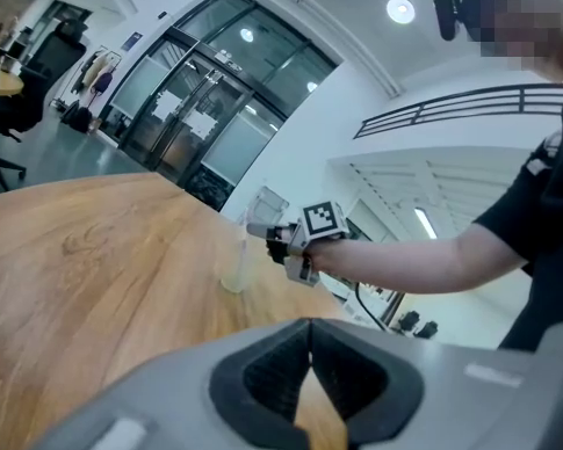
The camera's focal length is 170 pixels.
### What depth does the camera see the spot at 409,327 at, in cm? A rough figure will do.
It's 372 cm away.

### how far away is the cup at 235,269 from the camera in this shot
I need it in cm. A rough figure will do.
35 cm.

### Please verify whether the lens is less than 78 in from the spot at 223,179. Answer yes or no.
no

